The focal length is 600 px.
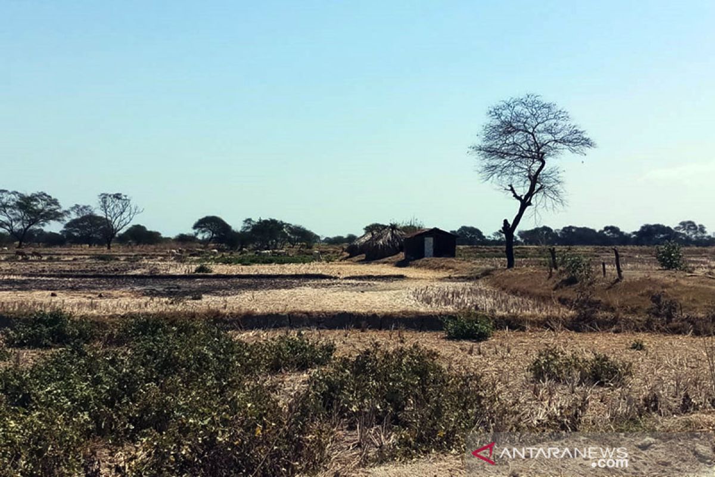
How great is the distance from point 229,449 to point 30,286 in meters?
19.8

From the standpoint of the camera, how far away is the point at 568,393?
7.15 m

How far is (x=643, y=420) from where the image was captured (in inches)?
227

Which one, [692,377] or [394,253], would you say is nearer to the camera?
[692,377]

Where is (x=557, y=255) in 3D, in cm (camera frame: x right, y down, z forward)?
(802, 68, 2386)

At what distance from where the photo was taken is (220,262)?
40.0 metres

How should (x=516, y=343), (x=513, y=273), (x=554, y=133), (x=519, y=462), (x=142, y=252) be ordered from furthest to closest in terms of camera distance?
(x=142, y=252)
(x=554, y=133)
(x=513, y=273)
(x=516, y=343)
(x=519, y=462)

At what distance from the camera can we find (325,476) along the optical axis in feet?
15.4

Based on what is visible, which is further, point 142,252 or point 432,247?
point 142,252

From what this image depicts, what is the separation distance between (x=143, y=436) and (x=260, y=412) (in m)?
1.02

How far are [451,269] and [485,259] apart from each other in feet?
24.3

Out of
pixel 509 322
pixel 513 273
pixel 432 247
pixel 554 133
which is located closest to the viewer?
pixel 509 322

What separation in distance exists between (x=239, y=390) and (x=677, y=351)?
794 centimetres

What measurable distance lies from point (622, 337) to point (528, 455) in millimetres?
8139

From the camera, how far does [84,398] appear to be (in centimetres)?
588

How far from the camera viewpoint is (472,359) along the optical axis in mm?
9508

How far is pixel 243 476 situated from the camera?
15.5 feet

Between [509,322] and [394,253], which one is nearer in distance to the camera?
[509,322]

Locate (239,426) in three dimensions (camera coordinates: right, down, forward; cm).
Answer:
(-99, 157, 500)

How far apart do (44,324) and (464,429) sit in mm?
9032

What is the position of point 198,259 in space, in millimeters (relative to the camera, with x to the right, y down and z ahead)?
(-11900, 1579, 44562)

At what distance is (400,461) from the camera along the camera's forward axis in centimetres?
499

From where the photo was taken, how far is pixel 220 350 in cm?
841
